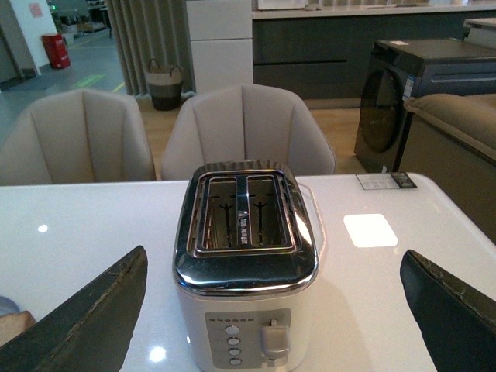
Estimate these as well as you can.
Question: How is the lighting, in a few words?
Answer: Bright, with some reflections

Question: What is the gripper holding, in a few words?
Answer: Nothing, it's empty

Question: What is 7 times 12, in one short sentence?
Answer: 7 times 12 is 84.

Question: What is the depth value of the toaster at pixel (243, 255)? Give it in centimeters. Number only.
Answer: 31.0

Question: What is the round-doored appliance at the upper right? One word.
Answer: Washer

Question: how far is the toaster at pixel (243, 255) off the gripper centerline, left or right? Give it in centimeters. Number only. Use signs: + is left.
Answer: 1.3

